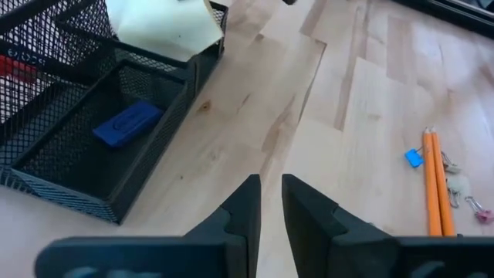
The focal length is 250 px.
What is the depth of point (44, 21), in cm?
16.3
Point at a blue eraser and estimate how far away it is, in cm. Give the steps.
Pixel: (119, 130)
Opposite edges: (104, 140), (154, 106)
Span in the image = √((154 − 104)² + (140 − 106)²) = 60 px
True span ≈ 4.6 cm
Depth = focal length × true span ÷ span in the image = 250 × 4.6 ÷ 60 = 19.2 cm
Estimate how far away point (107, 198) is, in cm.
13.4
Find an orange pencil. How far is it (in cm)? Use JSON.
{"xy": [444, 208], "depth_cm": 20.9}
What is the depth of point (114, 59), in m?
0.207
